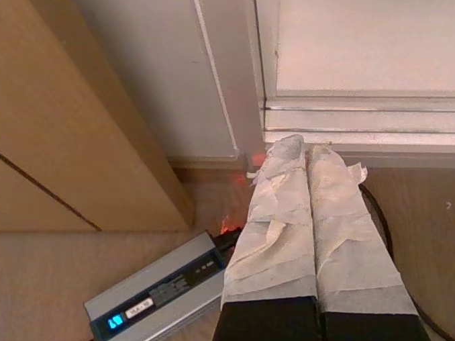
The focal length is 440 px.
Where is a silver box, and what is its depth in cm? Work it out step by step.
Pixel: (159, 296)
Opposite edges: (148, 265), (184, 324)
Span in pixels = √((184 − 148)² + (324 − 265)²) = 69 px
True span ≈ 9.6 cm
Depth = focal length × true span / span in pixels = 440 × 9.6 / 69 = 61.2 cm
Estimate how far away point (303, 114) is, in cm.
71.0
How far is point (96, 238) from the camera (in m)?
0.68
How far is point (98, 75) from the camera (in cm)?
35.1
